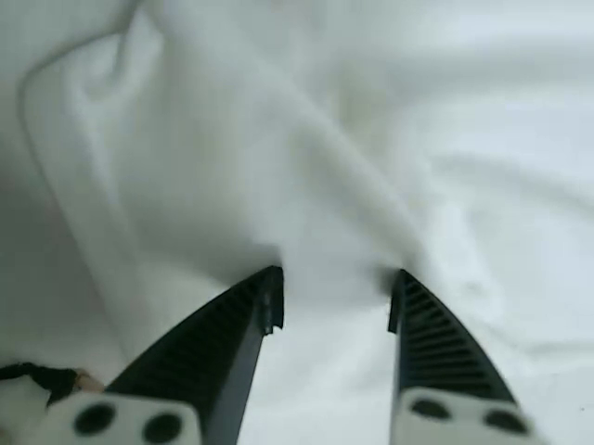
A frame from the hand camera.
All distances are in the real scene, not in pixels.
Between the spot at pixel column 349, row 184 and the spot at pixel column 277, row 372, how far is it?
6.6 centimetres

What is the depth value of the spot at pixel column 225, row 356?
9.3 centimetres

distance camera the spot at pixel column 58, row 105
10.3 centimetres

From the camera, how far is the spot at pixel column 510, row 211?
12.1 centimetres

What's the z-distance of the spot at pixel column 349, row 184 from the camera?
11.5 centimetres

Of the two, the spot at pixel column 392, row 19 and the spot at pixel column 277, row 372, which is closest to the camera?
The spot at pixel column 392, row 19

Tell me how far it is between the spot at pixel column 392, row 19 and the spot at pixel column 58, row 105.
8.4 centimetres

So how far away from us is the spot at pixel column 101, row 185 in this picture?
11.1 centimetres

